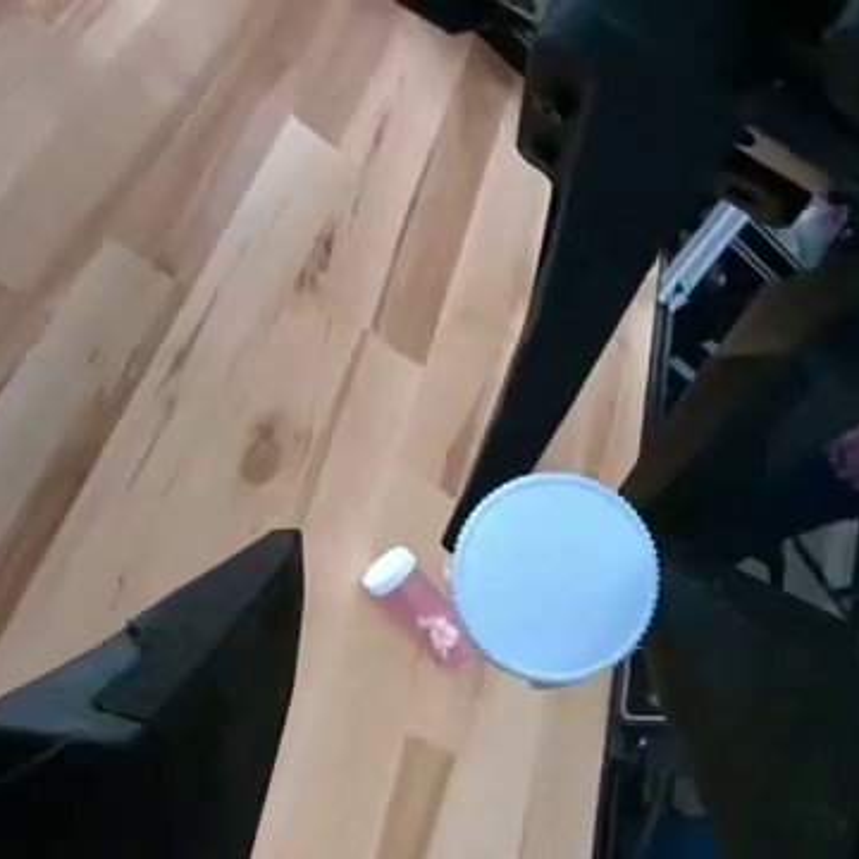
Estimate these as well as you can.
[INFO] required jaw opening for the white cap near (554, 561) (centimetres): 2.6
